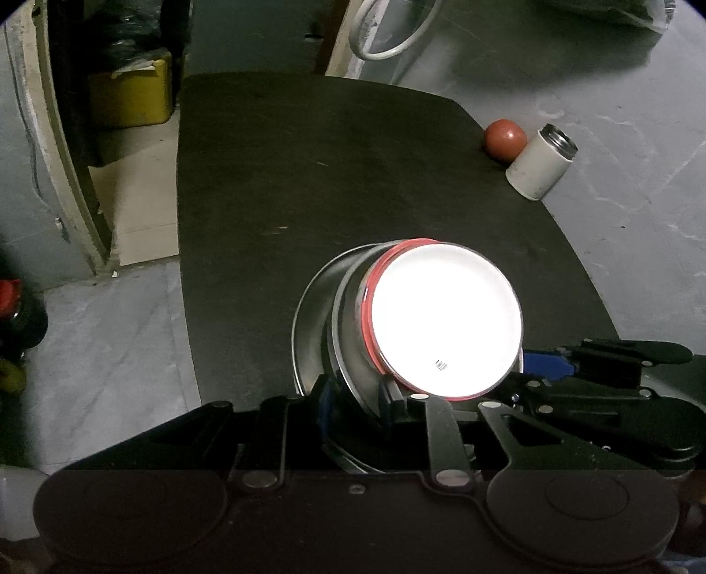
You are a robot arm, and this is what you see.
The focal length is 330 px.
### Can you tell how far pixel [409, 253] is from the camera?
173 millimetres

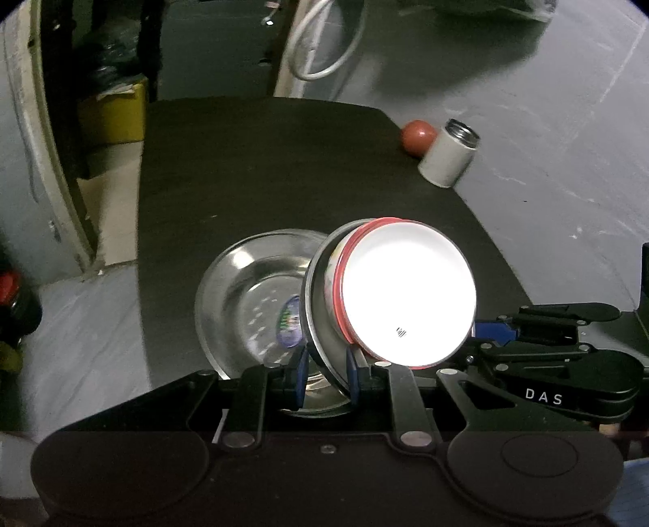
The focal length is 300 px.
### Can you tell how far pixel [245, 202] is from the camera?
326 millimetres

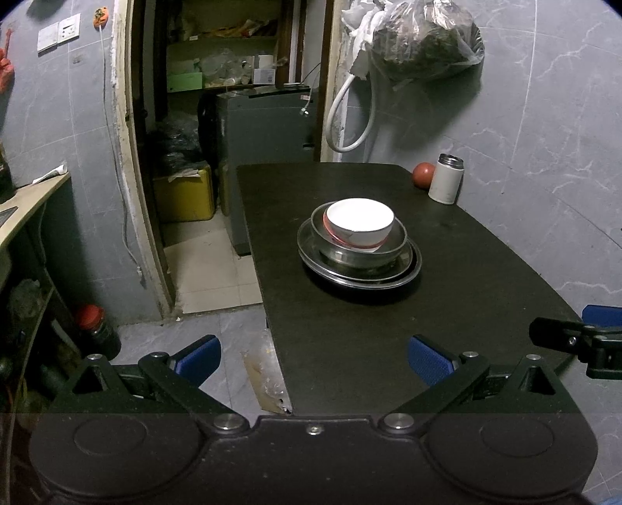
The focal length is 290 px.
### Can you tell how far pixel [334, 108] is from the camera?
780 millimetres

